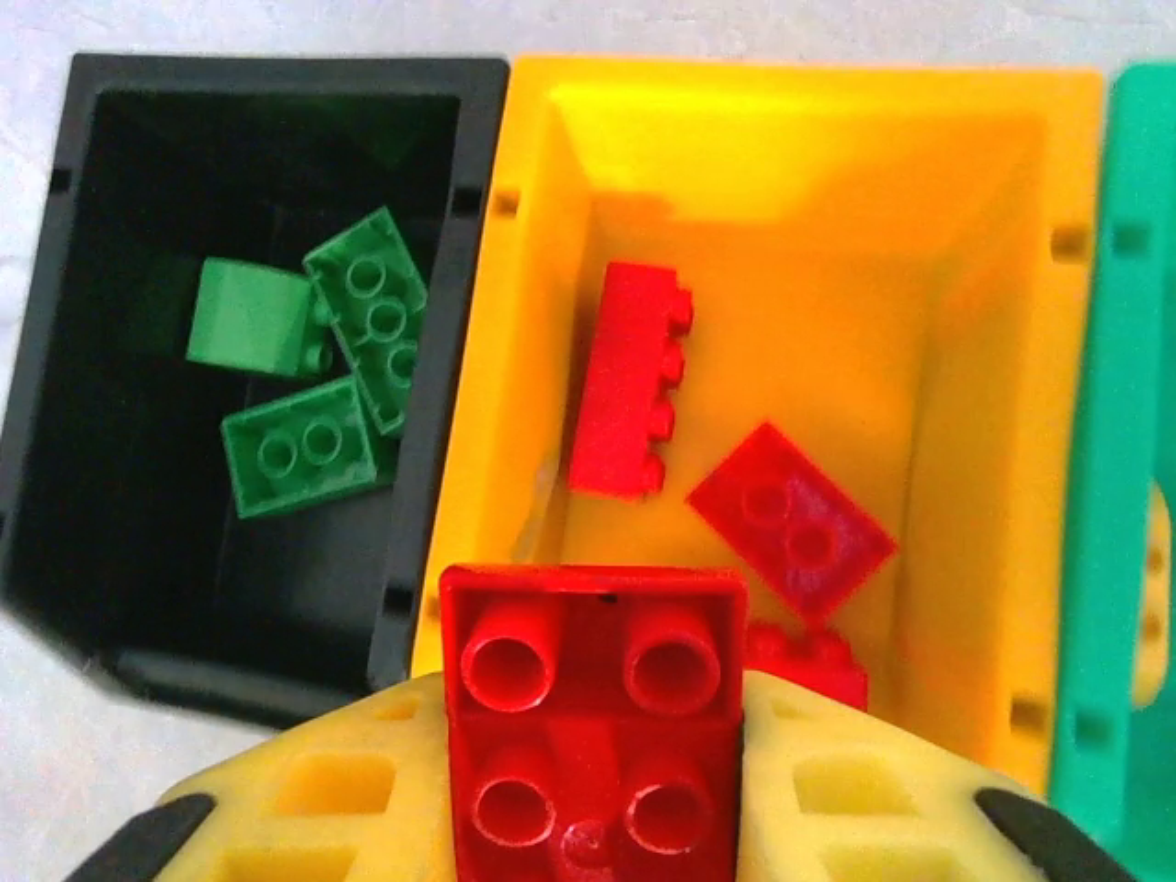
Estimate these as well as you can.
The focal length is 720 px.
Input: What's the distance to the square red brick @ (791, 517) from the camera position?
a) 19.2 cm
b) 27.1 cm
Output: a) 19.2 cm
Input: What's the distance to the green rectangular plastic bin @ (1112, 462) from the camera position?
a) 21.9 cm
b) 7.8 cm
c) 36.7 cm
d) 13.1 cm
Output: d) 13.1 cm
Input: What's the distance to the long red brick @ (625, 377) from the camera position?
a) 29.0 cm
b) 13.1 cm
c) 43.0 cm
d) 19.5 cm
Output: d) 19.5 cm
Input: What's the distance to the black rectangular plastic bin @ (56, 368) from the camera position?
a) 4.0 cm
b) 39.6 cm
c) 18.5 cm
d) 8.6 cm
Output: c) 18.5 cm
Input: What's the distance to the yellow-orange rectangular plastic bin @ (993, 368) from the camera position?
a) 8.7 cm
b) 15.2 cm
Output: b) 15.2 cm
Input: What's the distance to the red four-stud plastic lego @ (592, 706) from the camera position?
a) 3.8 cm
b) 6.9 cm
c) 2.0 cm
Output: b) 6.9 cm
